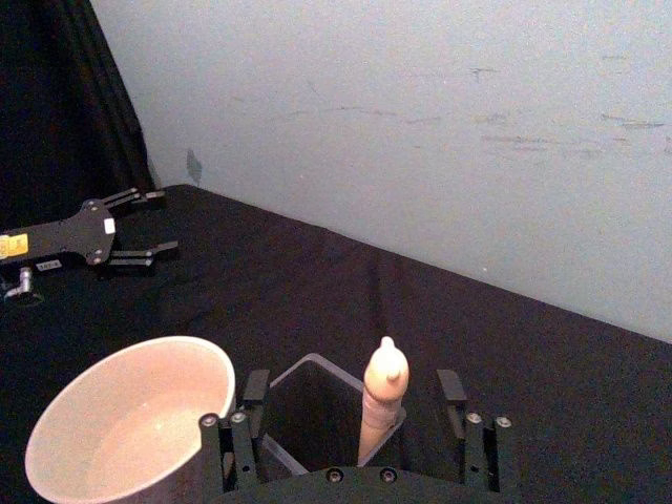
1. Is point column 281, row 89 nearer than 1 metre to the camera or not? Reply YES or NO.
YES
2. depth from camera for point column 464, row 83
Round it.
0.38 metres
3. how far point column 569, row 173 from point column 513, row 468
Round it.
0.31 metres
